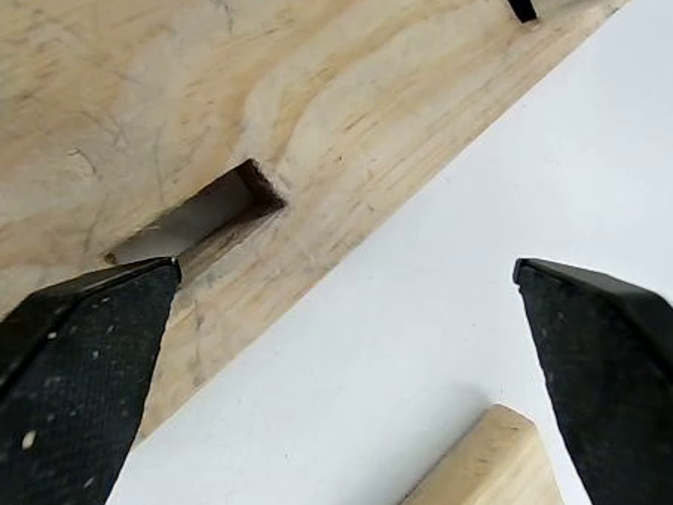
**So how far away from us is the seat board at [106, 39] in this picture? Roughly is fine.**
around 10 centimetres

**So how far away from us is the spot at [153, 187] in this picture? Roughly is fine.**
around 10 centimetres

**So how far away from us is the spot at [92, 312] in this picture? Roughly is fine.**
around 7 centimetres

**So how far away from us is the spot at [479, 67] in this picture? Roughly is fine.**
around 14 centimetres

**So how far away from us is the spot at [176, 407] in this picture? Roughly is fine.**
around 11 centimetres

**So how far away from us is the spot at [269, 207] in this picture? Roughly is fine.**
around 12 centimetres

